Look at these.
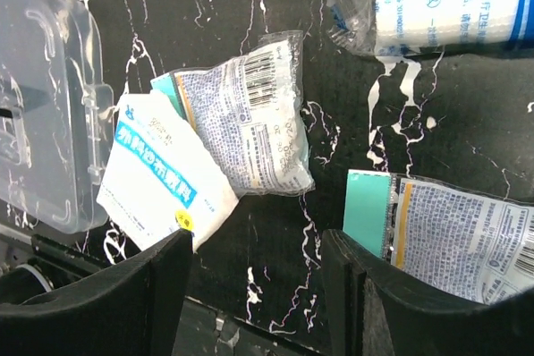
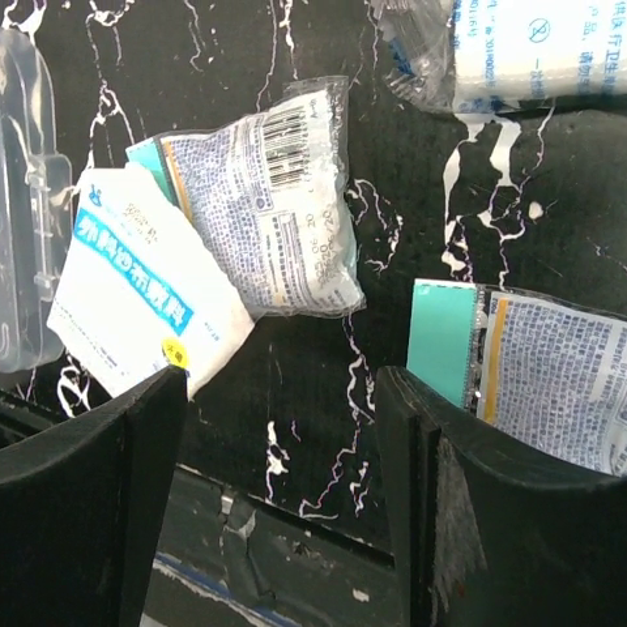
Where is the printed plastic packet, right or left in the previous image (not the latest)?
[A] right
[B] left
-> B
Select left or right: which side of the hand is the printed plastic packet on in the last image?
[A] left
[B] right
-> A
